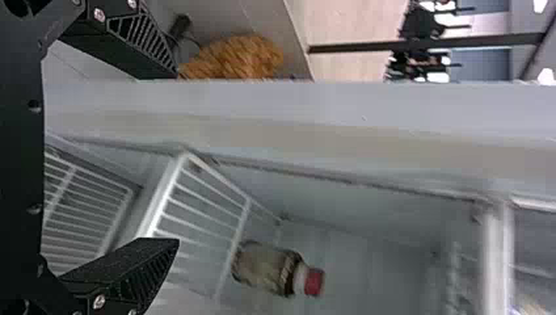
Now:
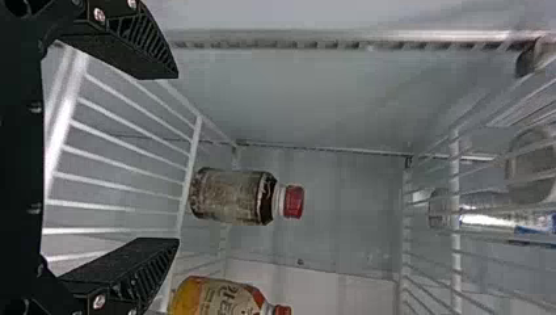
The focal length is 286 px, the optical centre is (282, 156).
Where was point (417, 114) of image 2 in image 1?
[423, 224]
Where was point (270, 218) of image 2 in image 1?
[292, 292]
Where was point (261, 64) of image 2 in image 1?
[288, 180]
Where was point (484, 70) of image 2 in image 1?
[456, 207]
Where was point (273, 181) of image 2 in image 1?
[297, 261]
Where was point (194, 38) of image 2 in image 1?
[243, 163]
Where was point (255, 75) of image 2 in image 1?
[286, 183]
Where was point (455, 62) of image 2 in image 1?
[429, 200]
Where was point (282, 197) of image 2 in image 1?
[304, 276]
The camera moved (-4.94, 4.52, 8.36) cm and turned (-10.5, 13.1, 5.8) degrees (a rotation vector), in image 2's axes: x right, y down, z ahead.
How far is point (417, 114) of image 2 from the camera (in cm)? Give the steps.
Same point in image 1: (423, 224)
Lens distortion: small
Corrected for the turn = (423, 224) rotated by (10.5, -13.1, -5.8) degrees = (350, 157)
Parallax in x = 350 - 417 = -67 px
Pixels from centre = 350 - 282 = 68 px
Depth = (focal length × move right - pixels from centre × move ahead) / parallax = (286 × (-4.94) - 68 × 8.36) / (-67) = (-1412.84 - 568.48) / (-67) = -1981.32 / (-67) = 29.6 cm
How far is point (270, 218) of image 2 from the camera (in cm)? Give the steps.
Same point in image 1: (292, 292)
Lens distortion: small
Corrected for the turn = (292, 292) rotated by (10.5, -13.1, -5.8) degrees = (238, 235)
Parallax in x = 238 - 270 = -32 px
Pixels from centre = 238 - 282 = -44 px
Depth = (focal length × move right - pixels from centre × move ahead) / parallax = (286 × (-4.94) - (-44) × 8.36) / (-32) = (-1412.84 - (-367.84)) / (-32) = -1045 / (-32) = 32.7 cm
